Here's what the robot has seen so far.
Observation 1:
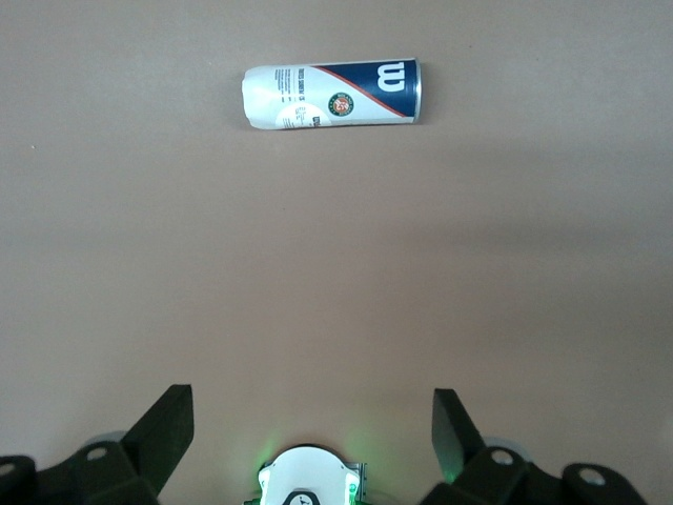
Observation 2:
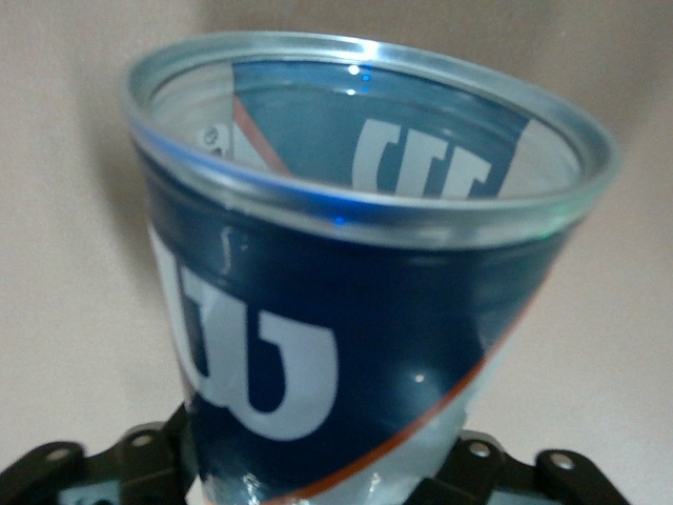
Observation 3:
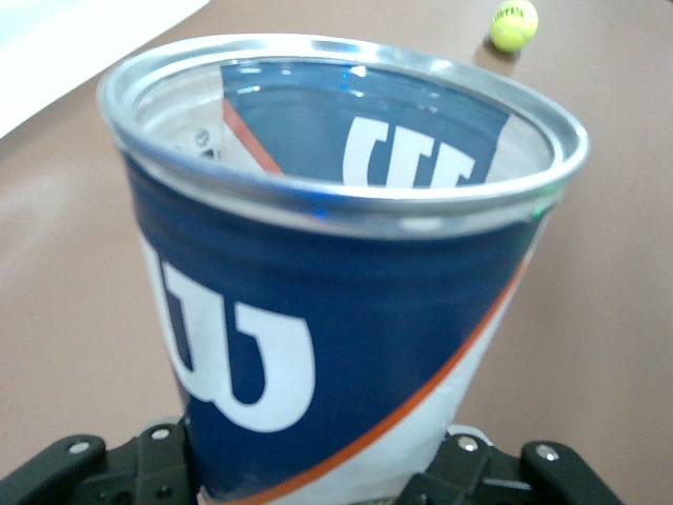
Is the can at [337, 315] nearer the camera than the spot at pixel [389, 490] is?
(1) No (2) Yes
2
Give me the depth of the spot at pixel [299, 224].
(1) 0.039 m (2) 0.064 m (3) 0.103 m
2
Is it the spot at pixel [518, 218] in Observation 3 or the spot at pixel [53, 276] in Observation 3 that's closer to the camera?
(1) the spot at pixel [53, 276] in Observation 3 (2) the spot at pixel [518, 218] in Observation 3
2
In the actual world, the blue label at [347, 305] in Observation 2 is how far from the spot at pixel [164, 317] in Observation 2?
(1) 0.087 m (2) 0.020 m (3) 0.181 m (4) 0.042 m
1
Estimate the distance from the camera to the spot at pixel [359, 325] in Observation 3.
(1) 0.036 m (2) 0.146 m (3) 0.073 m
3
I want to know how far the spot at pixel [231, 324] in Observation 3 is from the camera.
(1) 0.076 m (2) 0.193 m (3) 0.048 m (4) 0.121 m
1
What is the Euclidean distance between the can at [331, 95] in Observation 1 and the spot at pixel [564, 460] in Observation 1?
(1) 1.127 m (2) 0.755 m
2
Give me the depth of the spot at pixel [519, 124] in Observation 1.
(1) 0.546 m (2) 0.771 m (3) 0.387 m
1
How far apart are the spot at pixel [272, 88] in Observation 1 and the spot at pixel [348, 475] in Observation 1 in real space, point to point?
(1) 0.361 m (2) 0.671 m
2
